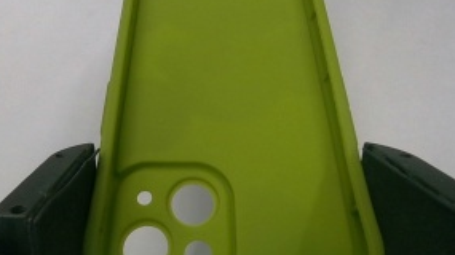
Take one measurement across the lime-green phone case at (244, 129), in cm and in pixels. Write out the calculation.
Physical span ≈ 6.7 cm
Edge pixels: (102, 129), (352, 129)
Span in the image = 352 − 102 = 250 px
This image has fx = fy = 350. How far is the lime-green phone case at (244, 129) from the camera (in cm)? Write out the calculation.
Depth = focal length × physical span / span in the image = 350 × 6.7 / 250 = 9.4 cm
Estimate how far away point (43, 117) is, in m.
0.22
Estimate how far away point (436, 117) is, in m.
0.18
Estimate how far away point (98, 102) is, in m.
0.22
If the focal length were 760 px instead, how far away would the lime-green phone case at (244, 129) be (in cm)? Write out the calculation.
Depth = focal length × physical span / span in the image = 760 × 6.7 / 250 = 20.4 cm
